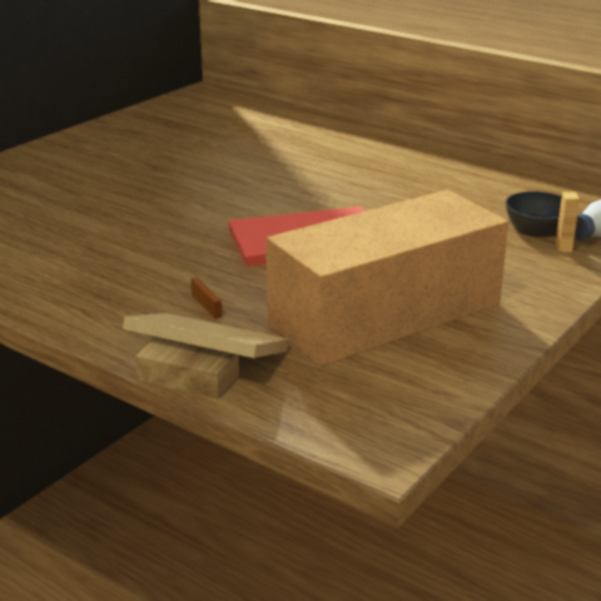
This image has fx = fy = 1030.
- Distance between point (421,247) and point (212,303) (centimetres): 22.7 centimetres
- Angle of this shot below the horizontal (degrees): 29°
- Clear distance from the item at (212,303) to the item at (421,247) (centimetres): 4.9 centimetres
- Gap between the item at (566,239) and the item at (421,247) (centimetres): 14.7 centimetres
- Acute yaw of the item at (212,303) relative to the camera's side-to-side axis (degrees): 61°
